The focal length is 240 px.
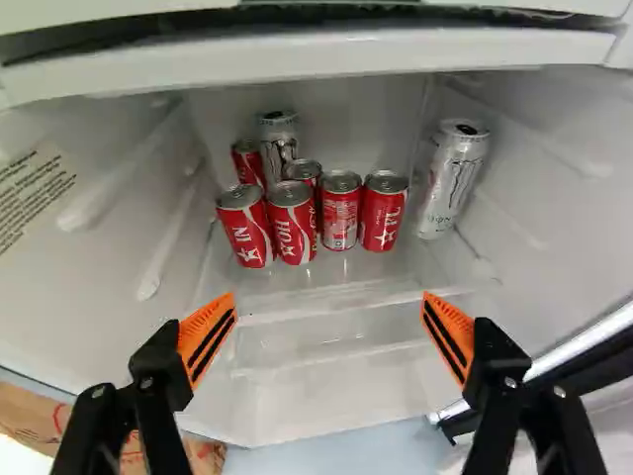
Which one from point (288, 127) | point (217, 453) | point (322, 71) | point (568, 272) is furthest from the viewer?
point (217, 453)

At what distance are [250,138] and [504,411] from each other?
1.431 ft

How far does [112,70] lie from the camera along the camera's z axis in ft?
0.359

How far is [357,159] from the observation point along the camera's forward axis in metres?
0.448

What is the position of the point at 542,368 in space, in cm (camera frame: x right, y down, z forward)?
(24.7, 13.9, 26.3)

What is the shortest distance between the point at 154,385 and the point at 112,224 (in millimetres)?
148

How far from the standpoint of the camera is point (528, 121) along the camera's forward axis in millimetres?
236

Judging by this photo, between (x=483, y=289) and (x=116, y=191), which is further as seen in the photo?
(x=483, y=289)

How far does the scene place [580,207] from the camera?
201 millimetres

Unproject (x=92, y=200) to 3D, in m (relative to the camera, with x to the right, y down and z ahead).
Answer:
(-0.169, -0.034, 0.167)

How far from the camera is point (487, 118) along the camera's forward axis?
286mm

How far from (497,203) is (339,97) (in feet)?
0.910

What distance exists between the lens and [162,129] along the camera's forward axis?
0.893 feet

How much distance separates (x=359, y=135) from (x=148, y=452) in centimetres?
45.0

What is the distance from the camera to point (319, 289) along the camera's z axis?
51.3 cm

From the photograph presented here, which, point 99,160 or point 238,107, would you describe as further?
point 238,107

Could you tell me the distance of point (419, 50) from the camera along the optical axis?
0.124m

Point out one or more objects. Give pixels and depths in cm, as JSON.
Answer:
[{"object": "tall silver can", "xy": [279, 143], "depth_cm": 32.5}, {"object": "white ledge", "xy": [326, 56], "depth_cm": 12.0}]
